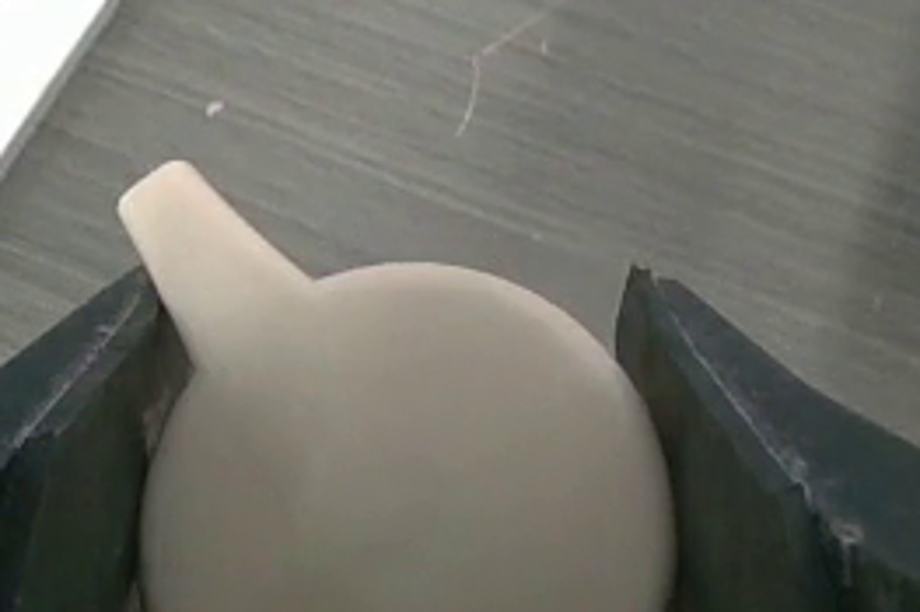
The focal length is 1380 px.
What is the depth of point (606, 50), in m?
0.464
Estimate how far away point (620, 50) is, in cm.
46.4
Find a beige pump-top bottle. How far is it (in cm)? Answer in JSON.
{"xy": [407, 575], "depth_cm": 11.8}
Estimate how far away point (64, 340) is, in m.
0.122
